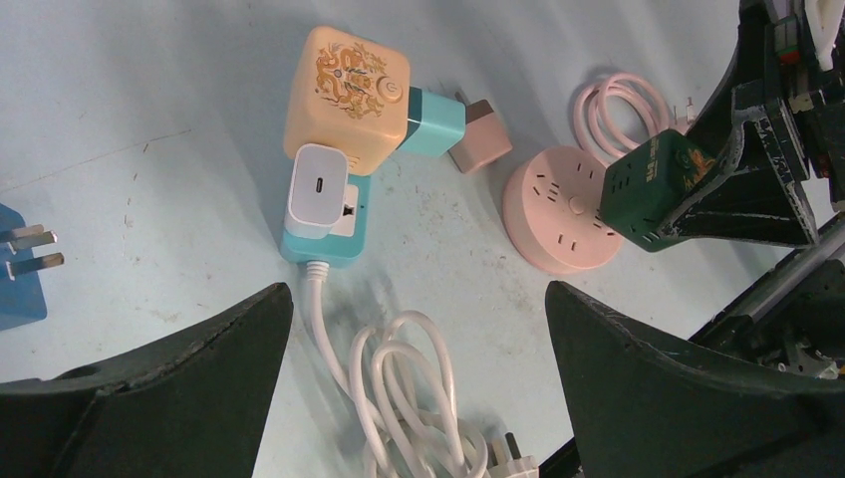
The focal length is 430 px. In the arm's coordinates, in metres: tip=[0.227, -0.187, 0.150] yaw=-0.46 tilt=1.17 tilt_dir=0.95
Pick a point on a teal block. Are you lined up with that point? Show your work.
Teal block: pixel (435, 112)
Going straight down, the gripper lands at: (344, 321)
Error right in the image ≈ 0.038 m
Error up in the image ≈ 0.120 m
Image right, in the arm's axes = (cos(yaw), sin(yaw)) = (cos(-0.46), sin(-0.46)) = (0.896, -0.444)
Image up, in the arm's axes = (-sin(yaw), cos(yaw)) = (0.444, 0.896)
Move = error right × image right + error up × image up = 0.038 × (0.896, -0.444) + 0.120 × (0.444, 0.896) = (0.087, 0.091) m
Goal = tip + move = (0.227, -0.187) + (0.087, 0.091) = (0.314, -0.096) m
Distance to move = √(0.087² + 0.091²) = 0.126 m
Lined up (within 0.02 m)? 0.126 ≥ 0.02, so no
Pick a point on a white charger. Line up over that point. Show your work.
White charger: pixel (321, 161)
Going straight down, the gripper lands at: (344, 321)
Error right in the image ≈ -0.029 m
Error up in the image ≈ 0.075 m
Image right, in the arm's axes = (cos(yaw), sin(yaw)) = (cos(-0.46), sin(-0.46)) = (0.896, -0.444)
Image up, in the arm's axes = (-sin(yaw), cos(yaw)) = (0.444, 0.896)
Move = error right × image right + error up × image up = -0.029 × (0.896, -0.444) + 0.075 × (0.444, 0.896) = (0.007, 0.080) m
Goal = tip + move = (0.227, -0.187) + (0.007, 0.080) = (0.234, -0.107) m
Distance to move = √(0.007² + 0.080²) = 0.080 m
Lined up before the move (within 0.02 m)? 0.080 ≥ 0.02, so no
